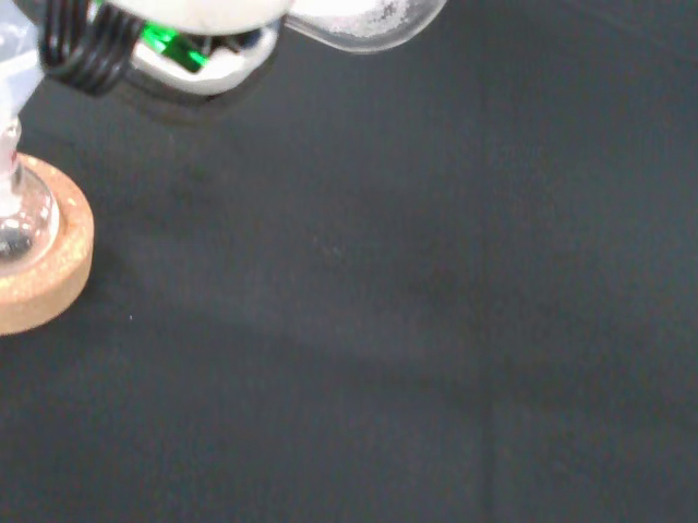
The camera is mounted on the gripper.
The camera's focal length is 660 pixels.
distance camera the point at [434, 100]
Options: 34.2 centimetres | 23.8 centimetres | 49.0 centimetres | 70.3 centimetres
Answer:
49.0 centimetres
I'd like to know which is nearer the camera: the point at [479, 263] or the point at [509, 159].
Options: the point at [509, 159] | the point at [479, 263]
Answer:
the point at [479, 263]
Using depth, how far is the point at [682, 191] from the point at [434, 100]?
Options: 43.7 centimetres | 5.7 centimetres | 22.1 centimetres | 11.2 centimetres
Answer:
22.1 centimetres
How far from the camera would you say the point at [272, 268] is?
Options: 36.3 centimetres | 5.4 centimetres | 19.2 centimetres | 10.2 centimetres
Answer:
36.3 centimetres
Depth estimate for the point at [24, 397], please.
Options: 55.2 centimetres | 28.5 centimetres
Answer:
28.5 centimetres
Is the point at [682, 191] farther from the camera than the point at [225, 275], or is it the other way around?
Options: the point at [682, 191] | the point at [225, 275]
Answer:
the point at [682, 191]
